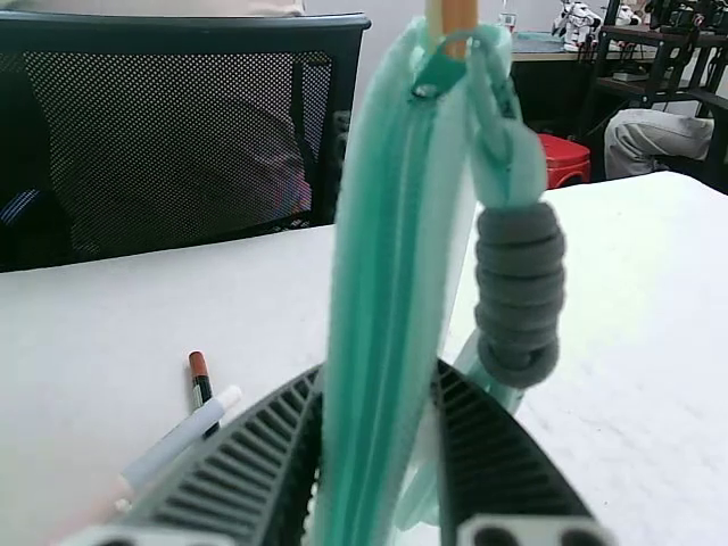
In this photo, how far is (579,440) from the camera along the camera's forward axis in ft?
1.107

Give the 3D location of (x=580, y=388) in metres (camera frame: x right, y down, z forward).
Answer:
(0.165, 0.088, 0.377)

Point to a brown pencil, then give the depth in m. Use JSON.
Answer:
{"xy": [201, 381], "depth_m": 0.345}

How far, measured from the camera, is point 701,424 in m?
0.355

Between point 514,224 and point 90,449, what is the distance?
0.304 metres

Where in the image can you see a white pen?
(183, 445)

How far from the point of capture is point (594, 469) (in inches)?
12.58

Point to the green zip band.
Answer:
(387,286)

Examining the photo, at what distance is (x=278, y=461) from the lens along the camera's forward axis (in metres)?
0.102

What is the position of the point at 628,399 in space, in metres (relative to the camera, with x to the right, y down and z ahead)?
(0.196, 0.094, 0.369)

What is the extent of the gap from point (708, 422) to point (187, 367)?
0.365 m

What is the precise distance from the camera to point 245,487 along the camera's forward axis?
95mm

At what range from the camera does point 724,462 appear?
12.91 inches

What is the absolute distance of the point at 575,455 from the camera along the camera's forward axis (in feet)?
1.074

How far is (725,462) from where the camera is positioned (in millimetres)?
328

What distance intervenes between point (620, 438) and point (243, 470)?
320 millimetres

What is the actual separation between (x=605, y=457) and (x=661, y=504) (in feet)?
0.125
